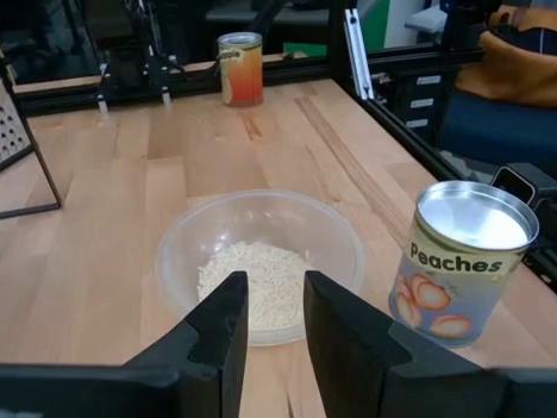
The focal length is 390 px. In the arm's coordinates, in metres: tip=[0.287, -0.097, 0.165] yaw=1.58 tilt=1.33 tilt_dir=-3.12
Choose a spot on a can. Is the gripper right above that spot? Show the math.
Can: at (474, 231)
Going straight down, the gripper lands: below the image
Offset right in the image ≈ 0.124 m
Offset up in the image ≈ 0.101 m
Image right, in the arm's axes = (cos(yaw), sin(yaw)) = (cos(1.58), sin(1.58)) = (-0.009, 1.000)
Image up, in the arm's axes = (-sin(yaw), cos(yaw)) = (-1.000, -0.009)
Move = offset right · image right + offset up · image up = 0.124 · (-0.009, 1.000) + 0.101 · (-1.000, -0.009) = (-0.102, 0.123) m
New position = tip + move = (0.287, -0.097) + (-0.102, 0.123) = (0.185, 0.026) m
Length of the move = √((-0.102)² + 0.123²) = 0.160 m
Lined up (within 0.02 m)? 0.160 ≥ 0.02, so no
